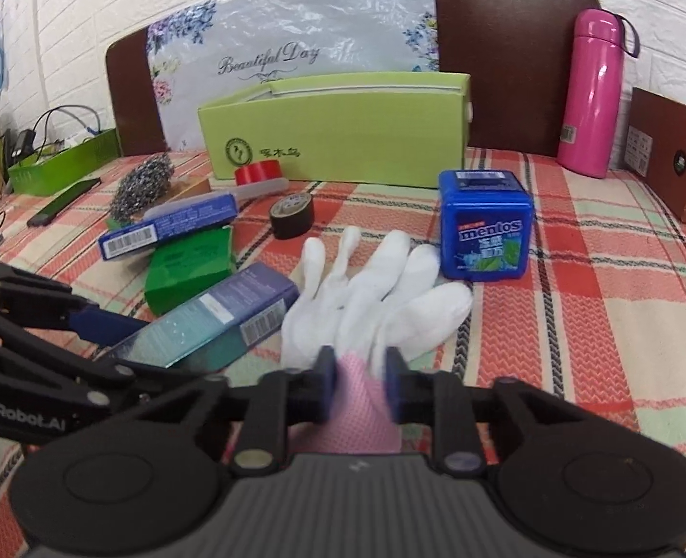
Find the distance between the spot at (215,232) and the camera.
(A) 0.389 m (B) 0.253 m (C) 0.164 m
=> (B) 0.253 m
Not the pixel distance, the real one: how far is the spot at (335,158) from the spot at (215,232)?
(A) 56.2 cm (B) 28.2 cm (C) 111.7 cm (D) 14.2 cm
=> (D) 14.2 cm
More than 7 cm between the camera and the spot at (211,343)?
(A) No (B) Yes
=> (B) Yes
